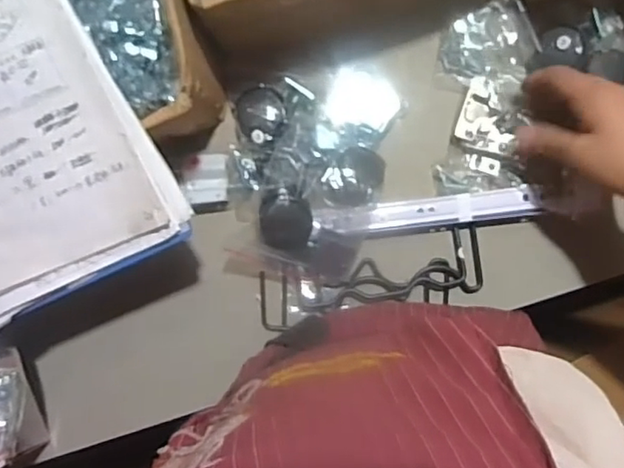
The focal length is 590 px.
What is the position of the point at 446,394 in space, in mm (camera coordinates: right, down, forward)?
(70, 83, 294)

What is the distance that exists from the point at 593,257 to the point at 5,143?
47.8cm

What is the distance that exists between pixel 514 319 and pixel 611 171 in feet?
0.535

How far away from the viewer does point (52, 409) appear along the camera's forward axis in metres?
0.553

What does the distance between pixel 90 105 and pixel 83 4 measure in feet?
0.228

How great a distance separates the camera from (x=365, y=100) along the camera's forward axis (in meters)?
0.526

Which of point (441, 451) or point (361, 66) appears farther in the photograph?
point (361, 66)

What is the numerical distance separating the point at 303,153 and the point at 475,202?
158 mm

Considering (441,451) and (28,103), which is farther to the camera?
(28,103)

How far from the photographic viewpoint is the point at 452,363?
319mm

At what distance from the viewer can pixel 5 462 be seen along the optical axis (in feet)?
1.605

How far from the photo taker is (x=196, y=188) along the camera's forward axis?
52.2 cm

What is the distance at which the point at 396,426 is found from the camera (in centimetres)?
27.6

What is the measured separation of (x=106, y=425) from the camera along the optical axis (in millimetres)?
584

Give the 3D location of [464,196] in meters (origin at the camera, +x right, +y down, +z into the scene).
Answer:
(0.137, -0.033, 0.518)

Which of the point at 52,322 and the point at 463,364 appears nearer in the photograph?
the point at 463,364

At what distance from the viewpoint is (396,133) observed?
52.7cm

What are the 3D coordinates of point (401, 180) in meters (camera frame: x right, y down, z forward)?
(0.082, -0.047, 0.533)

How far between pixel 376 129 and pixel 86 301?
0.311 meters

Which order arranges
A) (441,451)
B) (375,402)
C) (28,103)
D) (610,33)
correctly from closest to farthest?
1. (441,451)
2. (375,402)
3. (28,103)
4. (610,33)

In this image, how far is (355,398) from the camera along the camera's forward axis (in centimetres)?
30.8

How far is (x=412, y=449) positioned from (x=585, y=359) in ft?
1.291

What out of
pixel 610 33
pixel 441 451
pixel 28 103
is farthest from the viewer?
pixel 610 33
